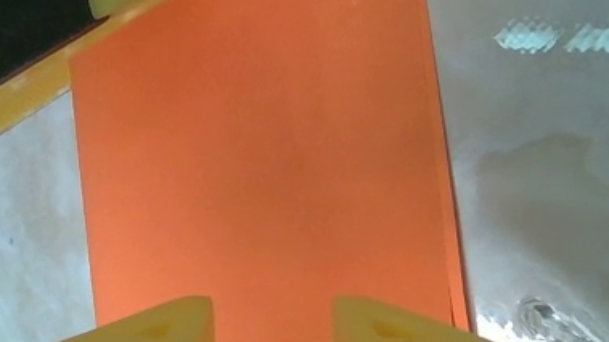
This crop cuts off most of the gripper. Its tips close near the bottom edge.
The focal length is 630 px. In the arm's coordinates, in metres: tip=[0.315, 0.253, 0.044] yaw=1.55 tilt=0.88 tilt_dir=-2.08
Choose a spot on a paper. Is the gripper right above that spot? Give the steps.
Paper: pixel (270, 146)
Where the gripper would land: (411, 265)
Gap right in the image ≈ -0.036 m
Gap up in the image ≈ 0.018 m
Image right, in the arm's axes = (cos(yaw), sin(yaw)) = (cos(1.55), sin(1.55)) = (0.021, 1.000)
Image up, in the arm's axes = (-sin(yaw), cos(yaw)) = (-1.000, 0.021)
Move = gap right × image right + gap up × image up = -0.036 × (0.021, 1.000) + 0.018 × (-1.000, 0.021) = (-0.019, -0.036) m
New position = tip + move = (0.315, 0.253) + (-0.019, -0.036) = (0.296, 0.217) m
Length of the move = √((-0.019)² + (-0.036)²) = 0.041 m
Lined up (within 0.02 m)? 0.041 ≥ 0.02, so no
